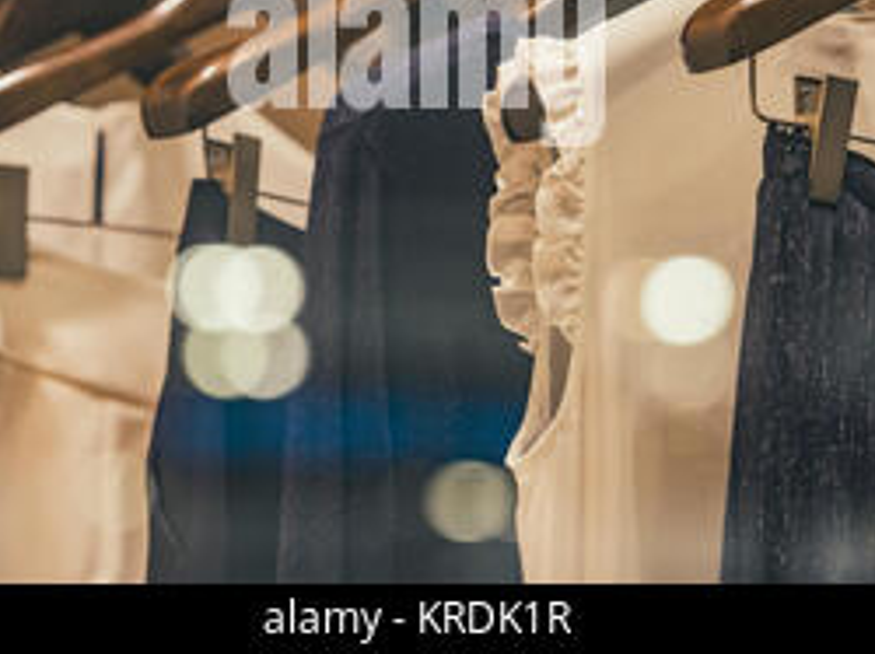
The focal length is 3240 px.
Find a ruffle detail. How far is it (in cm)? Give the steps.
Position in the image: (512, 218)
Opposite edges: (505, 64), (523, 347)
Apparent size = √((523 - 505)² + (347 - 64)²) = 284 px
Real size ≈ 22.0 cm
Distance = focal length · real size / apparent size = 3240 · 22.0 / 284 = 251.0 cm
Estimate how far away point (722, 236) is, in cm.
252.9
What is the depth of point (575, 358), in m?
2.428
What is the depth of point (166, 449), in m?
2.698
